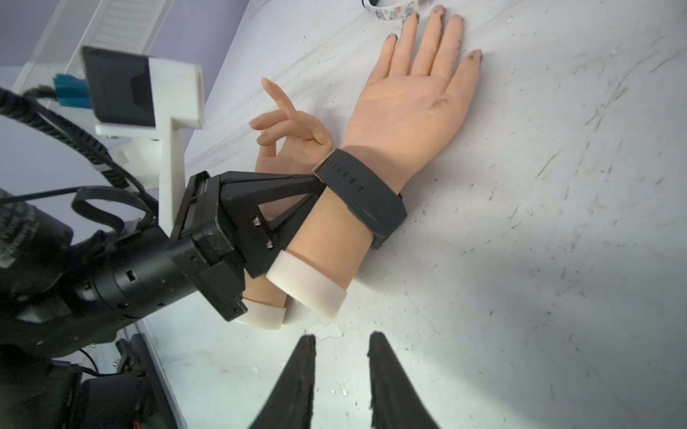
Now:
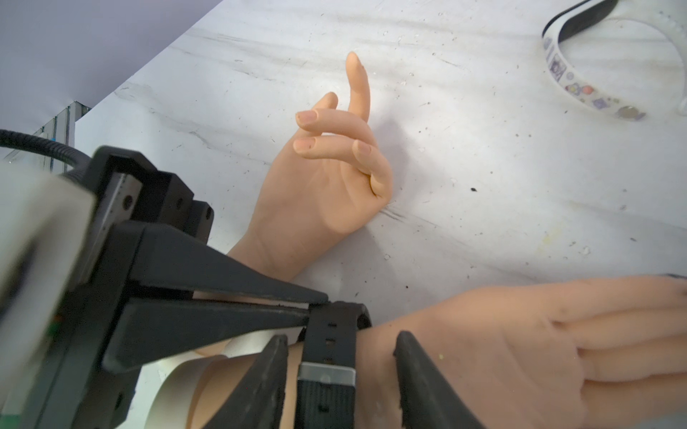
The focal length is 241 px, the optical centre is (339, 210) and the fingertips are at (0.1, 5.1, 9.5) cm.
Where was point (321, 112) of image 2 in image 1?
[262, 118]
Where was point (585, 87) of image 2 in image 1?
[396, 9]
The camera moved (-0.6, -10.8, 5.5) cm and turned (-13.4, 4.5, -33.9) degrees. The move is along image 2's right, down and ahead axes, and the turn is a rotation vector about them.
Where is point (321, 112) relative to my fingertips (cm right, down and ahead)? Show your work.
In image 1: (262, 118)
Lens distortion: small
With the camera's turn undone = (262, 118) rotated by (13.4, -4.5, 33.9) degrees = (323, 6)
Disparity in y = 6 − 112 = -106 px
Pixels from centre = 6 − 210 = -204 px
Depth = (focal length × move down − pixels from centre × move ahead) / disparity = (241 × (-10.8) − (-204) × 5.5) / (-106) = (-2602.8 − (-1122)) / (-106) = -1480.8 / (-106) = 14.0 cm
Right of the camera ≈ -1.1 cm
Down from the camera ≈ -5.3 cm
From the fingertips = (right, down, depth) − fingertips = (-1.1, -5.3, 14.0) − (0.1, 5.1, 9.5) = (-1.2, -10.4, 4.5) cm
Is that point where the fingertips would close? no
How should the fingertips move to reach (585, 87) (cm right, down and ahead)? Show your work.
In image 1: (396, 9)
Lens distortion: small, but non-square pixels can throw off triangulation
Depth by eye ≈ 15.7 cm
Right of the camera ≈ 16.2 cm
Down from the camera ≈ -7.5 cm
From the fingertips = (right, down, depth) − fingertips = (16.2, -7.5, 15.7) − (0.1, 5.1, 9.5) = (16.1, -12.6, 6.2) cm
Is that point where the fingertips would close? no
